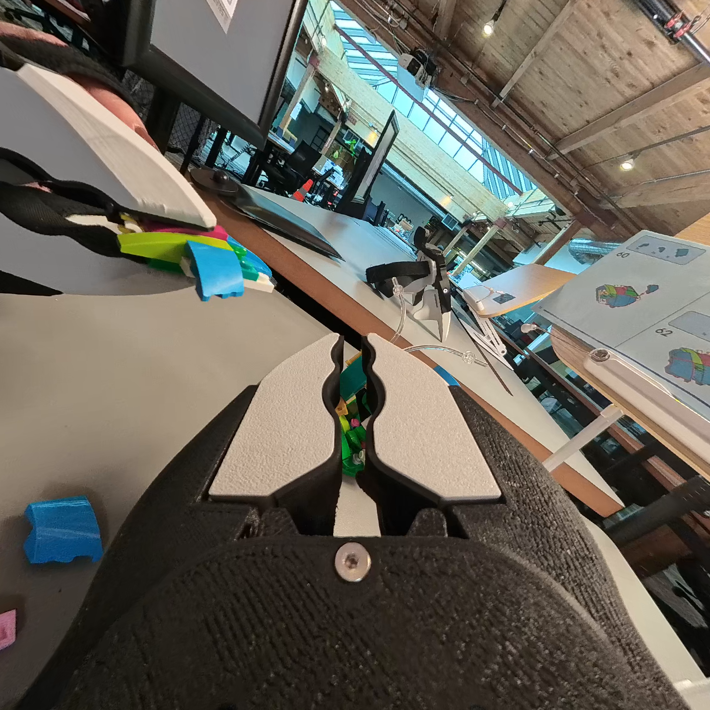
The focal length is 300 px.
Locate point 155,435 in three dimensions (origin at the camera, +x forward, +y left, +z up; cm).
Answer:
(14.9, 10.0, -4.0)

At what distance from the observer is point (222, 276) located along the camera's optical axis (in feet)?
0.317

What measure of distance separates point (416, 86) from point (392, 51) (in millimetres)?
601

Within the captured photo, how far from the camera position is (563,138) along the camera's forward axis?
4616 mm

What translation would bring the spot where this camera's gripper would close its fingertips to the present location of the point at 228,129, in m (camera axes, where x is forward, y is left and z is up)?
(0.213, 0.151, 0.263)

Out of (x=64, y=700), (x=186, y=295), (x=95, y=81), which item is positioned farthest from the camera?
(x=186, y=295)

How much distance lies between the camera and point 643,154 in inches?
152.37

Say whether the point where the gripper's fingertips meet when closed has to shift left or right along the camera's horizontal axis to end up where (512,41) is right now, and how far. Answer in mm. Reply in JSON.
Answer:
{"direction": "right", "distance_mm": 1976}

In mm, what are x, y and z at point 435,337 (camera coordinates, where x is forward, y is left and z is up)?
(511, -138, 30)

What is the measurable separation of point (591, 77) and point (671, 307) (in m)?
5.152

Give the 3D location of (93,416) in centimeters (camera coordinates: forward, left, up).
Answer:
(13.8, 12.1, -2.8)

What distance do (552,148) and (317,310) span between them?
244.20 inches

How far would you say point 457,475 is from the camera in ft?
0.223

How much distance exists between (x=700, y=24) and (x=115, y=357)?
4.001 metres

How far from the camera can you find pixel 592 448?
7.220 feet

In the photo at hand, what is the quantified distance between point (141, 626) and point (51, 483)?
0.109 metres

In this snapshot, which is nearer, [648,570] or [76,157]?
[76,157]

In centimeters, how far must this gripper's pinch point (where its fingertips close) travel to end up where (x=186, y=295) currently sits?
18.4

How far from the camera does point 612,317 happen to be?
0.262 meters

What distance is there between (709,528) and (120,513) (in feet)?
6.776

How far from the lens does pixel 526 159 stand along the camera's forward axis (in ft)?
16.350

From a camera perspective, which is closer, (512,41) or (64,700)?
(64,700)

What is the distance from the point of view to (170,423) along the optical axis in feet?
0.520

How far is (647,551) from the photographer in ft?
6.350

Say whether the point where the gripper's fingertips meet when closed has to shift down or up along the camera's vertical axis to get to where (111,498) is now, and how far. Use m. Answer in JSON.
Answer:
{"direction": "down", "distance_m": 0.065}

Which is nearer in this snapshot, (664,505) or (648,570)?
(664,505)

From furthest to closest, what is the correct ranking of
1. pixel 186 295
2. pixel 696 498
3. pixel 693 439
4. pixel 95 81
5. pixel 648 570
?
pixel 648 570 > pixel 696 498 > pixel 186 295 > pixel 693 439 > pixel 95 81
